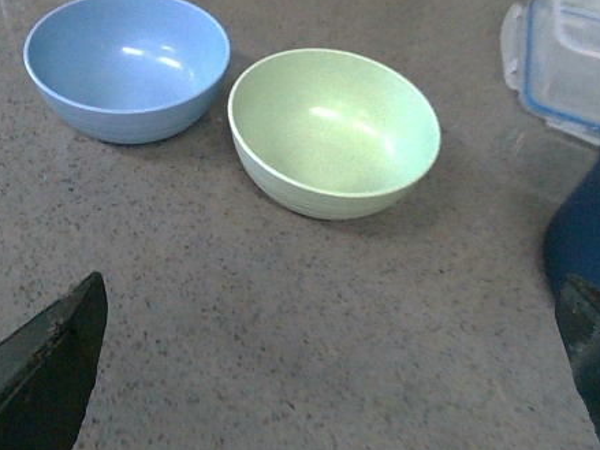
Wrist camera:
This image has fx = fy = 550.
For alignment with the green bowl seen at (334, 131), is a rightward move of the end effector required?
yes

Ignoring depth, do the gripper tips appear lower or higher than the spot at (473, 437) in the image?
In the image, the gripper tips appear higher than the spot at (473, 437).

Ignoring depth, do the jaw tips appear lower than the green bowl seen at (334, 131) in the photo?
Yes.

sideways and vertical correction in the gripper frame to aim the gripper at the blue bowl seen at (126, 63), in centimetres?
Shift 12.3 centimetres left and 6.9 centimetres down.

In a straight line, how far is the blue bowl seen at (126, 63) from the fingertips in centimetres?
35.0 centimetres in a straight line.

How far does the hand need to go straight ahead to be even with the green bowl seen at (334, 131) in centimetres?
28.2 centimetres.

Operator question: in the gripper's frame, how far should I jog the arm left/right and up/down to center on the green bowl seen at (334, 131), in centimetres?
Go 3.3 centimetres right and 10.8 centimetres down.

